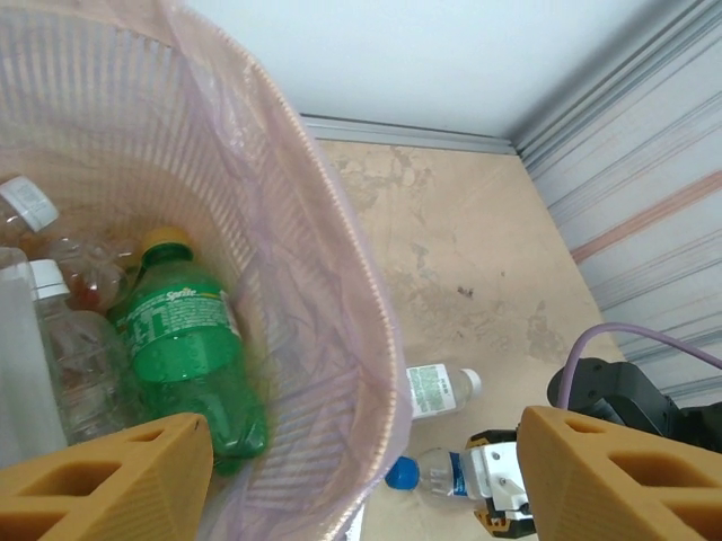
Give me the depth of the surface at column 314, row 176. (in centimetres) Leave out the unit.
19.6
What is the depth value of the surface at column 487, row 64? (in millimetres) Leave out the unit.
760
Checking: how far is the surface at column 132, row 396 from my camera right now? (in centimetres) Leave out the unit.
24.0
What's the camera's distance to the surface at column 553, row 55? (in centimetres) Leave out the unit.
79.2
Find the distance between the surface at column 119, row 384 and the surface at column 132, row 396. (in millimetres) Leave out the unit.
10
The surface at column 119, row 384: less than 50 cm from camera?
yep
